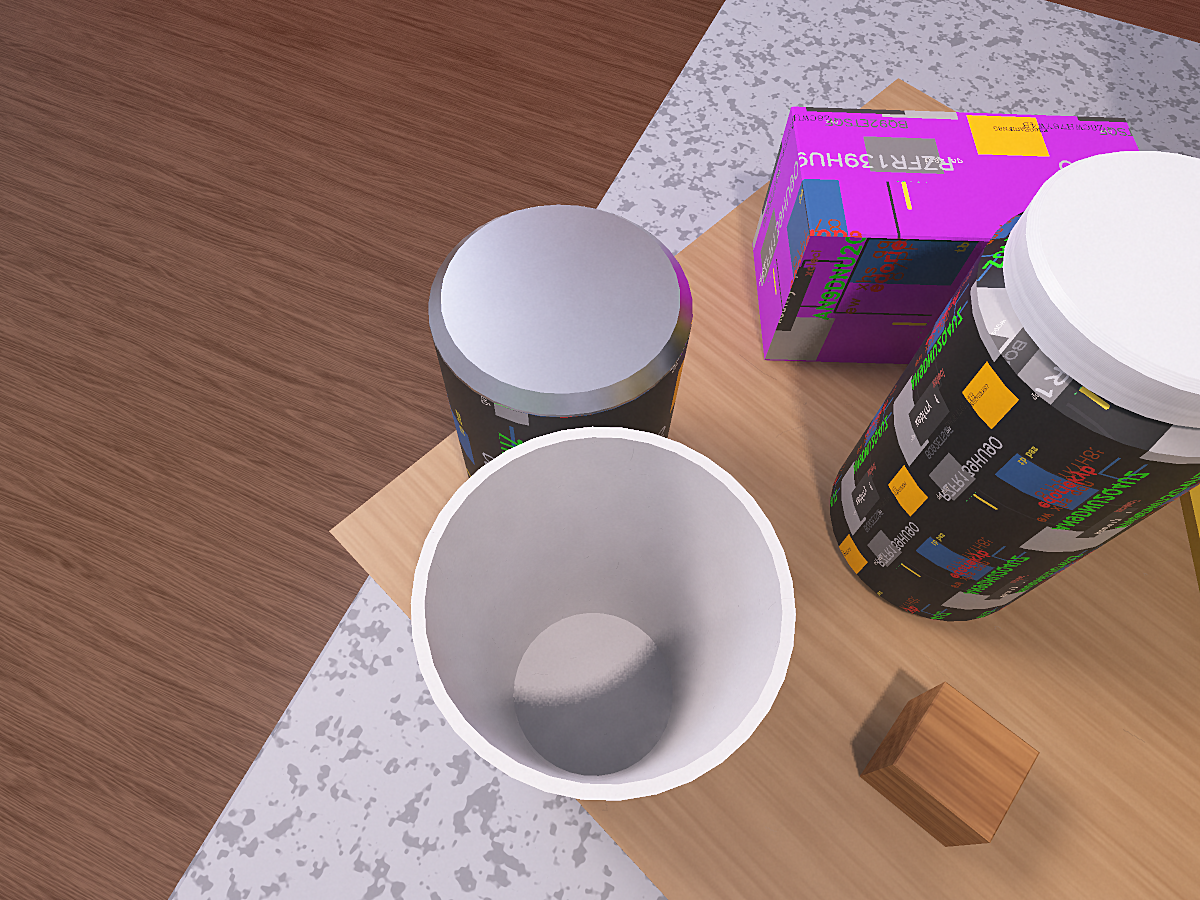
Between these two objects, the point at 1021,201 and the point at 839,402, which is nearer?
the point at 1021,201

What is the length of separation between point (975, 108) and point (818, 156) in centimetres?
19.4

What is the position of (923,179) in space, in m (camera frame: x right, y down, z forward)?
(0.118, -0.099, 0.292)

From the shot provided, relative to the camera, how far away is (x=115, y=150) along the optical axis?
4.210ft

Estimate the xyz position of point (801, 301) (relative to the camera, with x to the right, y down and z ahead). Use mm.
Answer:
(78, -58, 310)

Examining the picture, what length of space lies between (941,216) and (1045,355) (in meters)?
0.12

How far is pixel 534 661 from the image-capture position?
277 mm

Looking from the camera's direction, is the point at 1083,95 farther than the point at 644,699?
Yes

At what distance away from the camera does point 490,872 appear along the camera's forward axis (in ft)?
0.82

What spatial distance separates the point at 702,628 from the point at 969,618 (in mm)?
111

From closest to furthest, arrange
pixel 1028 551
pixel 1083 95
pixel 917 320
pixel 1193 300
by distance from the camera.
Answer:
pixel 1193 300
pixel 1028 551
pixel 917 320
pixel 1083 95

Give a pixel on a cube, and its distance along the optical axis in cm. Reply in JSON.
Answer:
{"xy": [950, 767], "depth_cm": 23.8}

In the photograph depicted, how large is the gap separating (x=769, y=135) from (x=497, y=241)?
242mm

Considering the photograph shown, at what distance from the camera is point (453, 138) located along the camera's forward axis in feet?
4.33

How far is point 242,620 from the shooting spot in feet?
3.05

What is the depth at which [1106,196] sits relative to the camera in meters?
0.18

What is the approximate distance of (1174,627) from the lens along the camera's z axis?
0.29 m

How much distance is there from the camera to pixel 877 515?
26.5 centimetres
